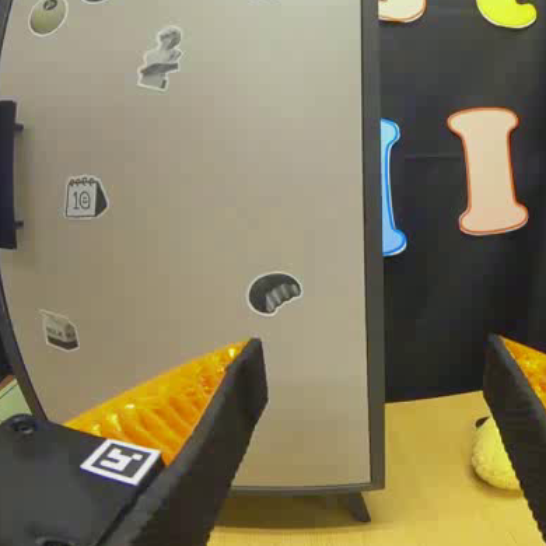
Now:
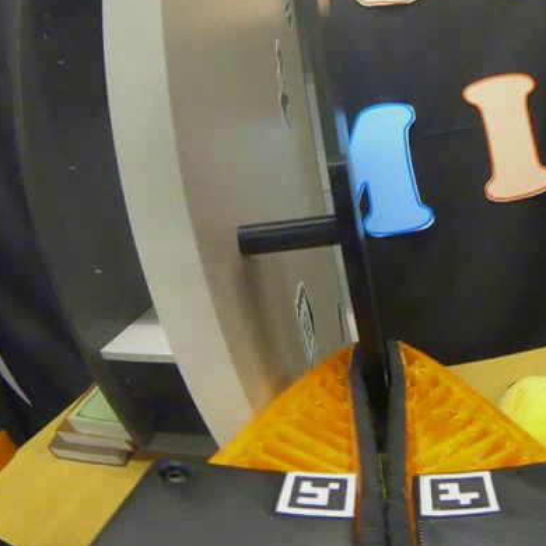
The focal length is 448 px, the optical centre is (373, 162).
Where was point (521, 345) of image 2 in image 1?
hidden
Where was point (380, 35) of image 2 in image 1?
hidden
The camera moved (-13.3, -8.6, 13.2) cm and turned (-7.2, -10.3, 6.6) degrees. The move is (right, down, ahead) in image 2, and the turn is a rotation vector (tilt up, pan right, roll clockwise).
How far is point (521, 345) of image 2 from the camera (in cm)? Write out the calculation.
Match in image 1: hidden, so can't triangulate
Estimated depth ≈ 37.5 cm
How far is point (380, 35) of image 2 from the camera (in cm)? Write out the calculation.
Match in image 1: hidden, so can't triangulate
Estimated depth ≈ 36.3 cm
